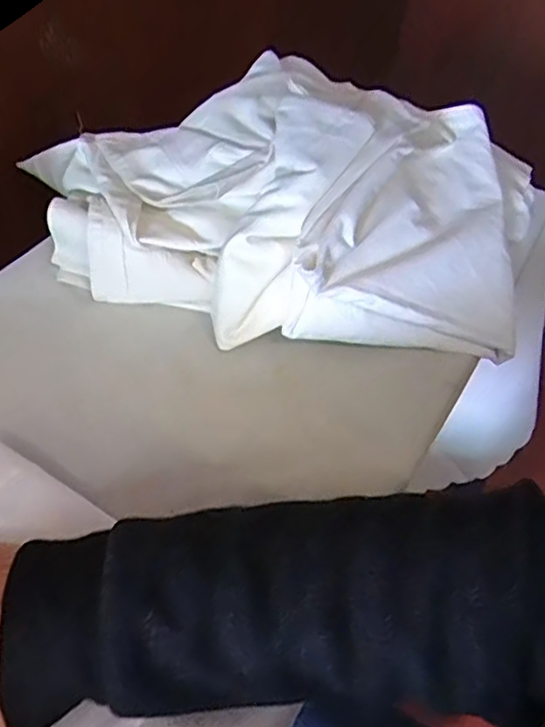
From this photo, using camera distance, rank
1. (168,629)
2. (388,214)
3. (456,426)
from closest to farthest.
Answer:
(168,629), (388,214), (456,426)

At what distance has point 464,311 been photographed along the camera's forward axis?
1.672 ft

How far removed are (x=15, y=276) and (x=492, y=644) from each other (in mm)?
480

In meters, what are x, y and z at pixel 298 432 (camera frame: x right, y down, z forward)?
(0.018, 0.048, 0.451)

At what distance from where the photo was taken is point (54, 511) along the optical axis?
1.298 feet

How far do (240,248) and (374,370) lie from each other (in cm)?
13.5

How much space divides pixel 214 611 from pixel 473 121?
0.505m

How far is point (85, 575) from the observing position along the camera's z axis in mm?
308

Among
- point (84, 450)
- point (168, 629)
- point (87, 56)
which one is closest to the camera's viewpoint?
point (168, 629)

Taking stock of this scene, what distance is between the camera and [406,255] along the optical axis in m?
0.502

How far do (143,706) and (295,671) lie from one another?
0.071 m

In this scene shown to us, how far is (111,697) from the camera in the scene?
29.3 cm

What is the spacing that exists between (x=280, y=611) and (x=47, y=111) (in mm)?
1184

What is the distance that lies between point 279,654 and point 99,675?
81mm

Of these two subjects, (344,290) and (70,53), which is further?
(70,53)

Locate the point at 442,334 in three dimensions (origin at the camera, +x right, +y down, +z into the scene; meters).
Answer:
(0.134, -0.023, 0.512)

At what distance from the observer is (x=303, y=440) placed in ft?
1.463

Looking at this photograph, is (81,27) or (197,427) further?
(81,27)

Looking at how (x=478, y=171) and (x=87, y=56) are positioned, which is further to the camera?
(x=87, y=56)

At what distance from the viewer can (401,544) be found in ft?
0.981

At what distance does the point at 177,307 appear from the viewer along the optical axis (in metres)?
0.543

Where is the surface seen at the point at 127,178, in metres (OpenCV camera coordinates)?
(-0.126, -0.161, 0.566)

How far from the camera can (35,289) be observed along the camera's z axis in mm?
564
